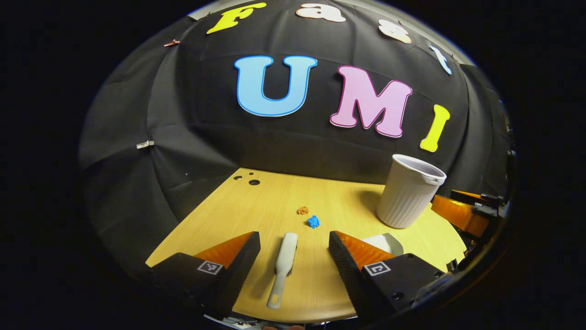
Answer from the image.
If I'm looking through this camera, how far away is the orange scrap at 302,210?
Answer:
43.6cm
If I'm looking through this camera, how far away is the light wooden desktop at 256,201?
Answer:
46.9cm
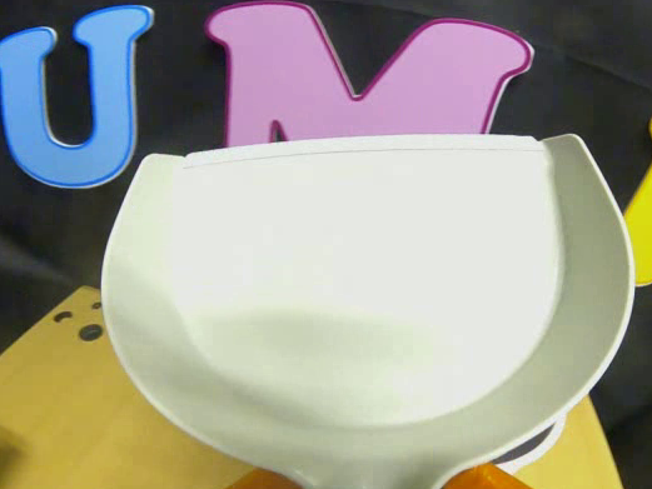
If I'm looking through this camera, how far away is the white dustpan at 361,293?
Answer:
15.8cm
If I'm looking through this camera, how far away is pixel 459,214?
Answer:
16.1cm
